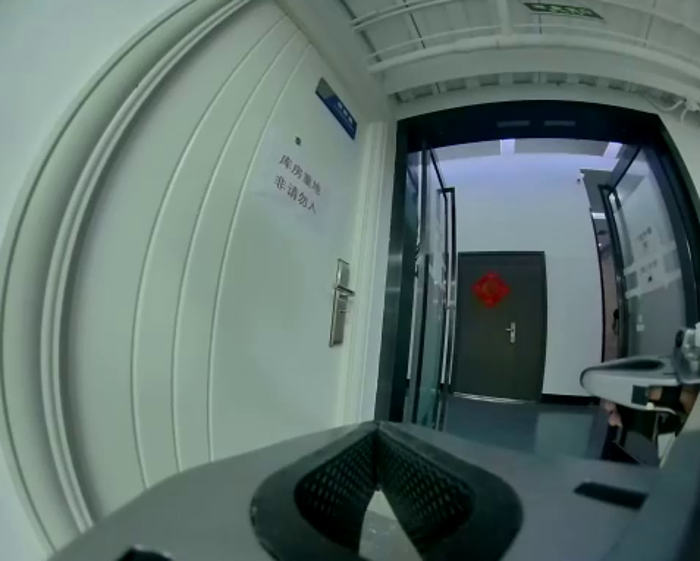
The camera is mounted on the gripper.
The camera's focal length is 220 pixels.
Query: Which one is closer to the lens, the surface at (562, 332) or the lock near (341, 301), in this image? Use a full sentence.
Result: Of the lock near (341, 301) and the surface at (562, 332), the one nearer the lens is the lock near (341, 301).
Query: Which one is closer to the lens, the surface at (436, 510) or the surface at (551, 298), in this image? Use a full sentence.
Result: Of the surface at (551, 298) and the surface at (436, 510), the one nearer the lens is the surface at (436, 510).
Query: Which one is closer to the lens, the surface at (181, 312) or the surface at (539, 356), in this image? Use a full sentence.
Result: Of the surface at (539, 356) and the surface at (181, 312), the one nearer the lens is the surface at (181, 312).
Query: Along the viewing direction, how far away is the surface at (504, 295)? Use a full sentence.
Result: The camera's distance to the surface at (504, 295) comes out to 2.95 m.
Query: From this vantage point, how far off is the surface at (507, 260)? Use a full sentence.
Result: The estimated depth of the surface at (507, 260) from the camera is 3.05 m.
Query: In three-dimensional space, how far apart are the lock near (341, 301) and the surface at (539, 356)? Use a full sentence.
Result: A string stretched from the lock near (341, 301) to the surface at (539, 356) would measure 3.40 m.
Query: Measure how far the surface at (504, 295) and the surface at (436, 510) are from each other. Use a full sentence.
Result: The estimated distance from the surface at (436, 510) to the surface at (504, 295) is 3.73 m.
